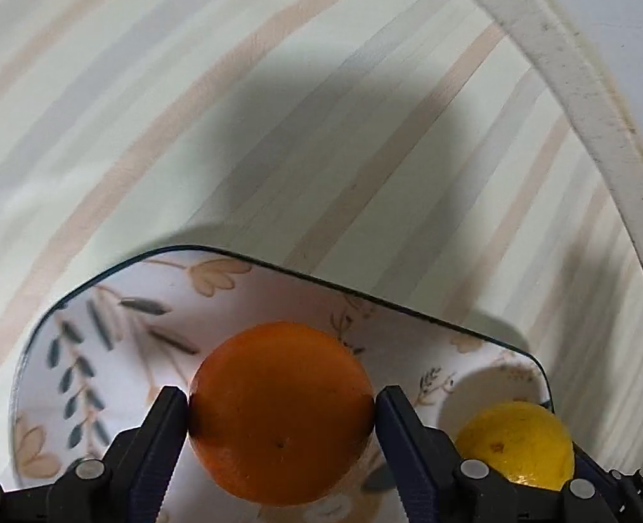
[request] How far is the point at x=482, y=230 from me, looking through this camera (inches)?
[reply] about 7.9 in
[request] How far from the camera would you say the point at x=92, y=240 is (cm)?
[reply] about 13.8 cm
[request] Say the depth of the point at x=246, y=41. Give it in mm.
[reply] about 159 mm
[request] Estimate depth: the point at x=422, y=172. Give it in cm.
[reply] about 18.7 cm
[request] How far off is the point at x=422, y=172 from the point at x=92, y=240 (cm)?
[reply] about 15.5 cm
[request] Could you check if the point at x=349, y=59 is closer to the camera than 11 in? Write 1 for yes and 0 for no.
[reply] 1
